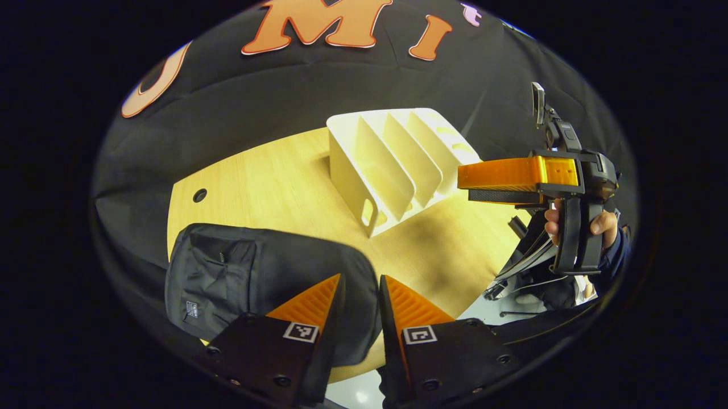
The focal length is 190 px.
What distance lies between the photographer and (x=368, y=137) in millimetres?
388

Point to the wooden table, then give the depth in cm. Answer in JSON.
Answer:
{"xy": [273, 176], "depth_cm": 47.5}

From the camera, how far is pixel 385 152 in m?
0.363

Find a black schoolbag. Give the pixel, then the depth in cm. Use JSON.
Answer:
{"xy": [256, 284], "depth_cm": 27.7}

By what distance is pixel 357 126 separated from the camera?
402mm

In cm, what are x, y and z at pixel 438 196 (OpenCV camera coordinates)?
(22.4, -3.8, 49.8)

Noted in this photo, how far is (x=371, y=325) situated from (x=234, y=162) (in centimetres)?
65.4

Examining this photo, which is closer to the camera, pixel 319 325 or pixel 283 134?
pixel 319 325

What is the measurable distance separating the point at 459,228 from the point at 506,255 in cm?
20.5

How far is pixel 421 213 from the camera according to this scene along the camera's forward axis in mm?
467

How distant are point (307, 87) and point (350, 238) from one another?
1.689 feet

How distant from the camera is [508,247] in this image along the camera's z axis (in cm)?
43.0

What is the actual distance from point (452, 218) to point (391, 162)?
10.42 inches

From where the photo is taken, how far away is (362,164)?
18.50 inches

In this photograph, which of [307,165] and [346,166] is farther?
[307,165]

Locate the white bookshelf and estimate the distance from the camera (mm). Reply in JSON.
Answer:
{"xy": [392, 165], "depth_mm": 363}

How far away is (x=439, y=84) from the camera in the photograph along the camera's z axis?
53.3 cm

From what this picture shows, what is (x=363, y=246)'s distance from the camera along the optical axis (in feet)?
1.287

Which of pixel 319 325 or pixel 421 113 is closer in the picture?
pixel 319 325

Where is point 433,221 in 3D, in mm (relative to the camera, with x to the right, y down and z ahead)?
(188, 41, 456)
